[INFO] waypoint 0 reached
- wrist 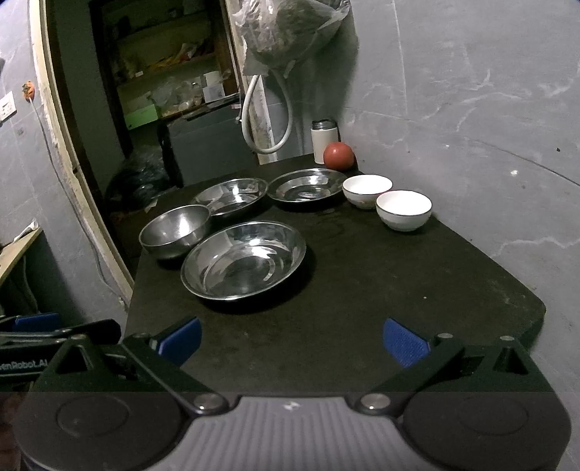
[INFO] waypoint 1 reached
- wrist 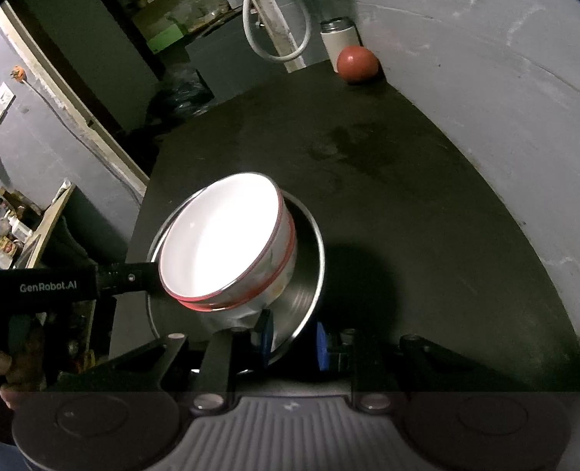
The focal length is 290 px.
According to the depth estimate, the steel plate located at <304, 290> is 5.5 in from the camera.
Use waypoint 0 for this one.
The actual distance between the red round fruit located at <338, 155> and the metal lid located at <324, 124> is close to 4.2 in.
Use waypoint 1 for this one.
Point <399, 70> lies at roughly 13.3 in from the camera.
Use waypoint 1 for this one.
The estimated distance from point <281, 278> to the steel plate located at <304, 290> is 0.5 in.
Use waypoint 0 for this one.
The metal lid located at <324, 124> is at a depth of 25.4 in.
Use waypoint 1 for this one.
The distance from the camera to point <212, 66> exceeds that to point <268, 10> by 14.9 in.
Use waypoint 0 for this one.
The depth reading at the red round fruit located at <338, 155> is 23.6 in.
